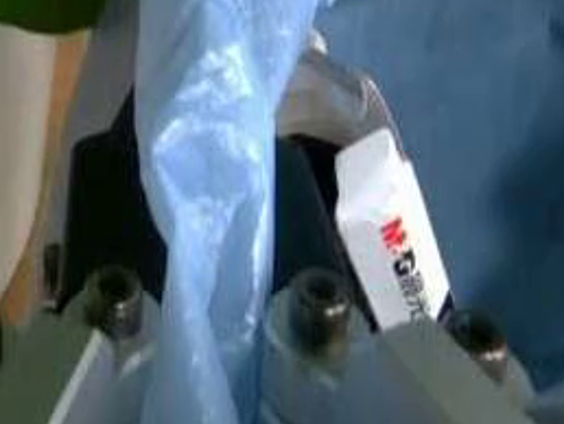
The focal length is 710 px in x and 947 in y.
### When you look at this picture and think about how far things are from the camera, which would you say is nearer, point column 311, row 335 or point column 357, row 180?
Point column 311, row 335

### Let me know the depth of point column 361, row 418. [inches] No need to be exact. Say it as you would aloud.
Four inches

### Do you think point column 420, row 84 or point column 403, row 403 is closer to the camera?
Point column 403, row 403

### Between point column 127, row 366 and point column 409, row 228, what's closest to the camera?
Point column 127, row 366

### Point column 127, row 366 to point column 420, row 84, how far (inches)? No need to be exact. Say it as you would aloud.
Six inches

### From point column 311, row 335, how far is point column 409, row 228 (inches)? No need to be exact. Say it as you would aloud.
Four inches

